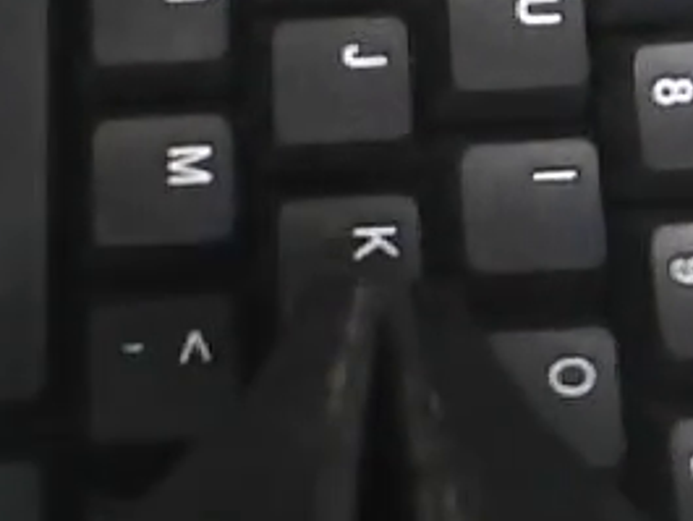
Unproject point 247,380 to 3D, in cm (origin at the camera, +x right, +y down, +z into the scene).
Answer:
(-1.0, 1.2, 13.4)

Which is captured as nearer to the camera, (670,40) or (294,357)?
(294,357)

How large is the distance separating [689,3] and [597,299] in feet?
0.109

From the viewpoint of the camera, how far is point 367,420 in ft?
0.319

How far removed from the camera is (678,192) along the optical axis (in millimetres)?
136

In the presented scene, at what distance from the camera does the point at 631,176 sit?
135mm

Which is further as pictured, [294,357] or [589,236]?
[589,236]

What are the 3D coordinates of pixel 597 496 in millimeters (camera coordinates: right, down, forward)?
(15, 14, 82)

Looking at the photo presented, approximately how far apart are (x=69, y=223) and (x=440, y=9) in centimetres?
4.5

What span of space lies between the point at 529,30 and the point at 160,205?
0.142ft

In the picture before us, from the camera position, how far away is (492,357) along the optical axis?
0.101 m

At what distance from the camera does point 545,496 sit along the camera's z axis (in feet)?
0.266

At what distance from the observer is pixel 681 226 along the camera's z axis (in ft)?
0.440

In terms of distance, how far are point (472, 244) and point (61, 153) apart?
0.145 feet

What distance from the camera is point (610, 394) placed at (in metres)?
0.133

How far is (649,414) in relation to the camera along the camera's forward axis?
13.5 centimetres

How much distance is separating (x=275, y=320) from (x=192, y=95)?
25 millimetres

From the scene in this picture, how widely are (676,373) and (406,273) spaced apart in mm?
29

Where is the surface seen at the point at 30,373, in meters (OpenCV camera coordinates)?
(-0.032, 0.011, 0.135)

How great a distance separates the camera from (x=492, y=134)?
5.37 inches
